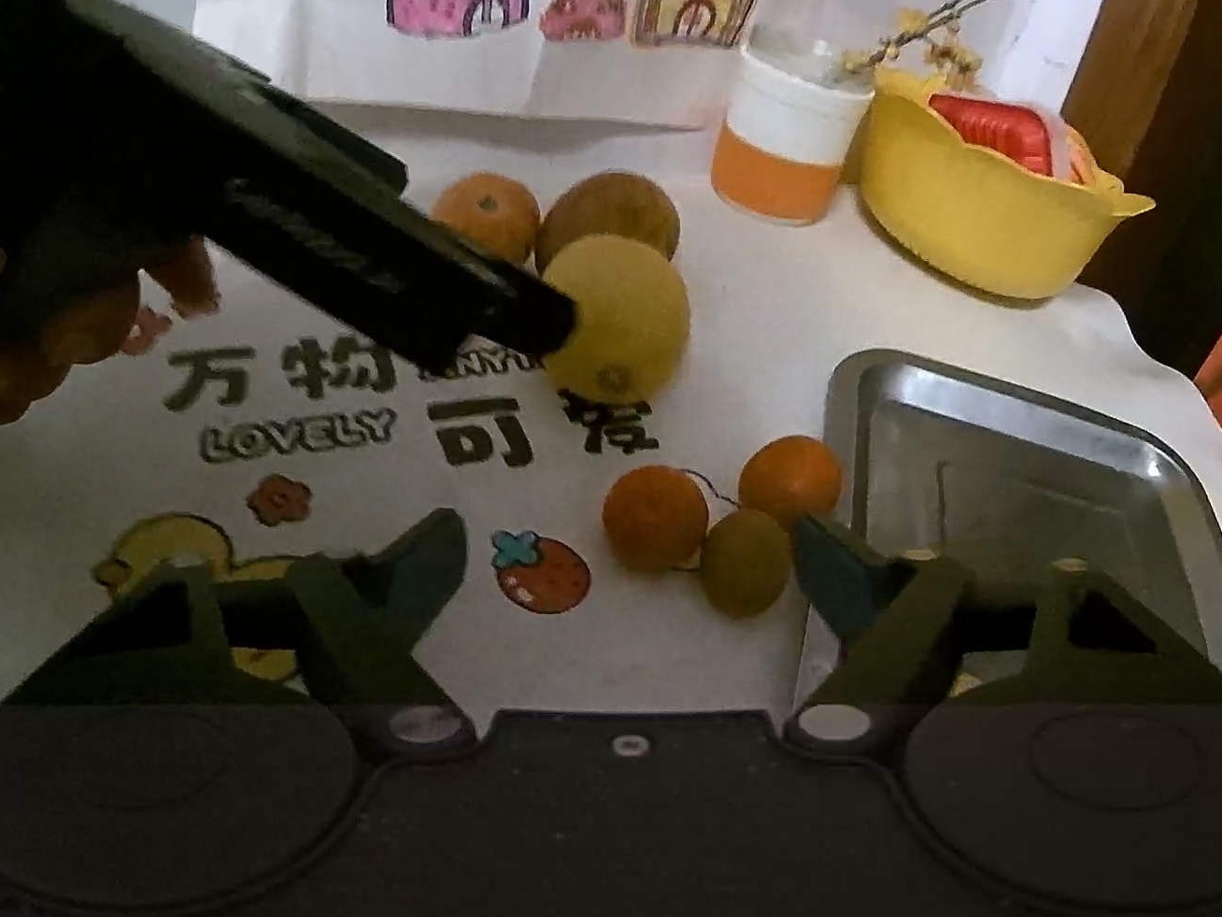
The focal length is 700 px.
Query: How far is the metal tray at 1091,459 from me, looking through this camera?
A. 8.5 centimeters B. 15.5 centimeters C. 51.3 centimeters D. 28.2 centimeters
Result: D. 28.2 centimeters
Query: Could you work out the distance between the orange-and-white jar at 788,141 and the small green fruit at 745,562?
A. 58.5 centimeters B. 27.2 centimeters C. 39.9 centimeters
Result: B. 27.2 centimeters
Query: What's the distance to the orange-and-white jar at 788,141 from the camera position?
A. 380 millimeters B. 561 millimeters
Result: A. 380 millimeters
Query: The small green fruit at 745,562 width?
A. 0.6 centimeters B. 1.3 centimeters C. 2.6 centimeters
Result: C. 2.6 centimeters
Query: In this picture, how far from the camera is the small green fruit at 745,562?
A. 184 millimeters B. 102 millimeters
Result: A. 184 millimeters
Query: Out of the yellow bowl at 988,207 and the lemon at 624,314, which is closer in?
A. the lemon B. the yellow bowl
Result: A. the lemon
